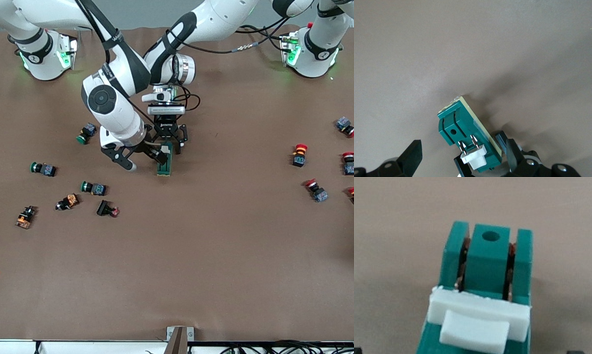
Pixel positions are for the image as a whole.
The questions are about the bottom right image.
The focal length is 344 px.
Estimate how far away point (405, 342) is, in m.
0.170
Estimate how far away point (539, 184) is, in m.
0.330
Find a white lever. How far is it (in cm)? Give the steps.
Location: (478, 324)
Opposite edges: (441, 326), (506, 340)
Size in the image = sqrt((506 - 441)^2 + (340 - 326)^2) = 66 px
Physical size ≈ 2.3 cm
Depth = focal length * physical size / size in the image = 344 * 2.3 / 66 = 12.0 cm
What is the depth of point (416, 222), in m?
0.260
